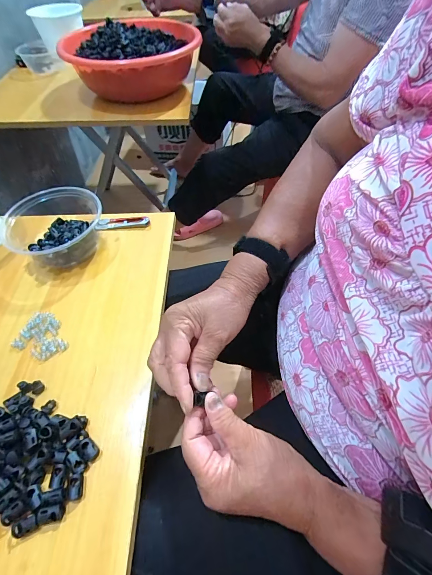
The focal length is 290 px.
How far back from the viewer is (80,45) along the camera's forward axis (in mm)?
703

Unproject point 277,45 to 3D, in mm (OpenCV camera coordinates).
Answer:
(147, -582, 698)

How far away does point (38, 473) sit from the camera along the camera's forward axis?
27.1 centimetres

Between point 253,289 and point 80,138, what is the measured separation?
51.09 inches

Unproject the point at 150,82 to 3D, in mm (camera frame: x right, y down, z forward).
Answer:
(-161, -505, 714)

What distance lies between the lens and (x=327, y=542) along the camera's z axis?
0.210 meters

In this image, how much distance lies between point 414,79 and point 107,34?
77.9 cm

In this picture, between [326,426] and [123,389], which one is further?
[123,389]

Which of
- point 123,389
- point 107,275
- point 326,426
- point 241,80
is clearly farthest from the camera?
point 241,80

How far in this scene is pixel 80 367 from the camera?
13.34 inches

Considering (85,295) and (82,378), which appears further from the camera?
(85,295)

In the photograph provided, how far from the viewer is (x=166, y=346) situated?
0.882ft

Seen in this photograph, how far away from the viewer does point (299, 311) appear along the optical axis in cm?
30.0

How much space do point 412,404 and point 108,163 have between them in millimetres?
1123

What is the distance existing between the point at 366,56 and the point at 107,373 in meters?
0.916

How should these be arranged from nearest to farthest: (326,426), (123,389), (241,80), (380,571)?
1. (380,571)
2. (326,426)
3. (123,389)
4. (241,80)

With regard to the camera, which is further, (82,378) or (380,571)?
(82,378)

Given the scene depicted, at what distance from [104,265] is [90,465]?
0.257 m

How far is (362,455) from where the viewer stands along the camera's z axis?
231 millimetres

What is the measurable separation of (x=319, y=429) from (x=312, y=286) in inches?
5.02

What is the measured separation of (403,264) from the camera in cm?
17.4

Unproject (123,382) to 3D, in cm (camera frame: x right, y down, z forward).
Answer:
(-10.3, 10.6, 32.4)

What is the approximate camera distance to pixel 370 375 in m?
0.204
